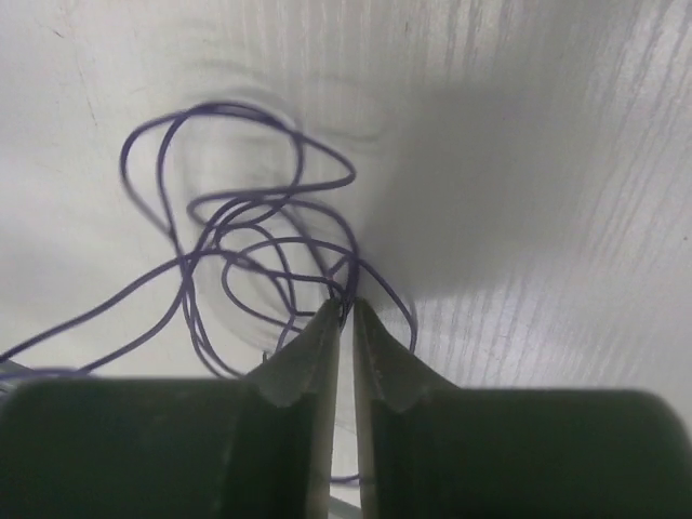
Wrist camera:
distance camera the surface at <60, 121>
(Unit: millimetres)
About 159 mm
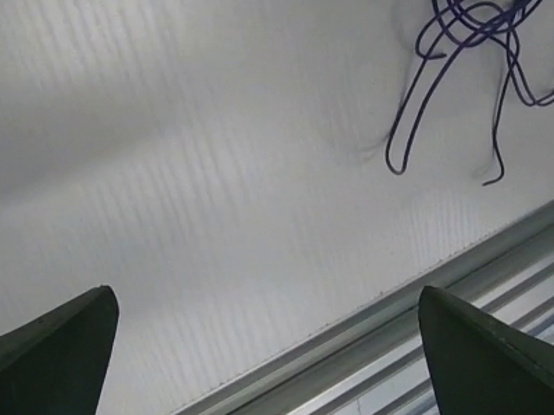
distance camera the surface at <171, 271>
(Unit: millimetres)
About 236 mm
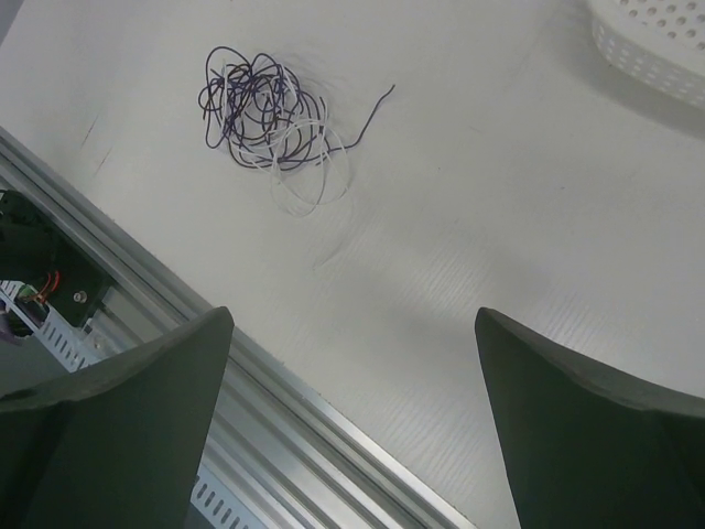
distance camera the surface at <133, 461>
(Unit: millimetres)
About 86 mm
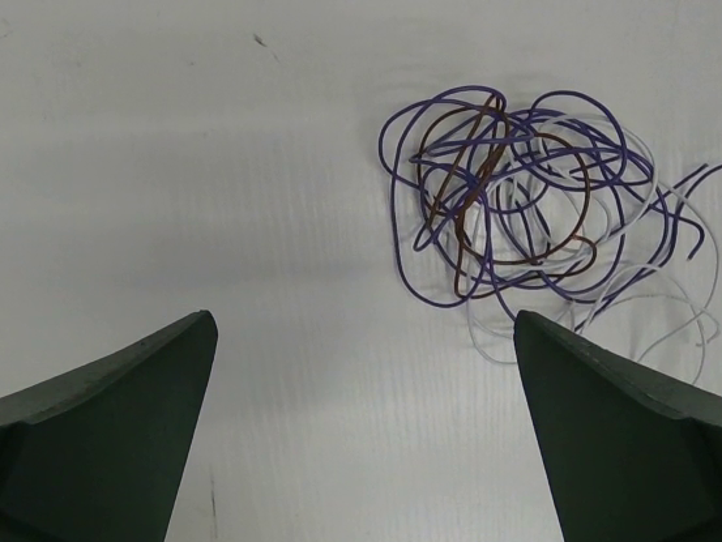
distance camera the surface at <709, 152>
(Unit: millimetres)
About 251 mm
